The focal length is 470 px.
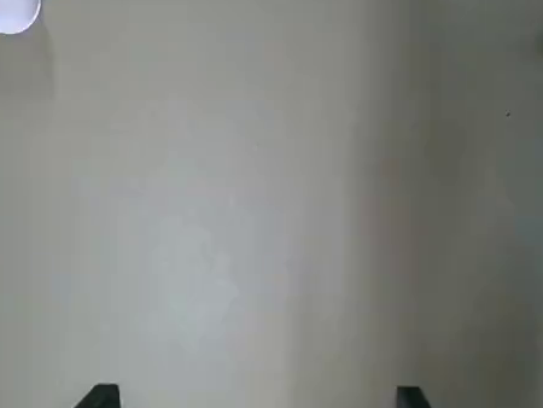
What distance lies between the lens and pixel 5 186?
0.606 metres

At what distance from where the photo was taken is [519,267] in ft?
1.892

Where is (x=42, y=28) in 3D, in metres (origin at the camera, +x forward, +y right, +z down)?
(0.585, -0.274, -0.210)

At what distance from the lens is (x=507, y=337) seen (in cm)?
58.6

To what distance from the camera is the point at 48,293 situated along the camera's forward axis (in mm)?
617

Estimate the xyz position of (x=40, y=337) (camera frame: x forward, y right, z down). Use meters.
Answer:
(0.624, -0.311, 0.180)

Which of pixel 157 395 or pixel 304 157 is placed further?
pixel 157 395

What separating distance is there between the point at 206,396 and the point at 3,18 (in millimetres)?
519

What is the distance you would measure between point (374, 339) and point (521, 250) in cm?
21.7

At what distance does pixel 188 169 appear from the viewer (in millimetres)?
590

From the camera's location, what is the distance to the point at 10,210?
0.609 meters

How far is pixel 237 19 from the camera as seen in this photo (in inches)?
22.43

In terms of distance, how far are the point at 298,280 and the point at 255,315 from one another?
7.4 centimetres

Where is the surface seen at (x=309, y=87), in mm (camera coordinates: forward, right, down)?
(572, 46, -138)

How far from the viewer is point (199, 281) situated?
603mm

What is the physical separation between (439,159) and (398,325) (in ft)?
0.709

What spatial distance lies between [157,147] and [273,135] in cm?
14.4

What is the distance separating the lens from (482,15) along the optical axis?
0.552m

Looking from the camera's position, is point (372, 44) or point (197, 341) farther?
point (197, 341)

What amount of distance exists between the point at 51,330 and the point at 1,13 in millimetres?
386
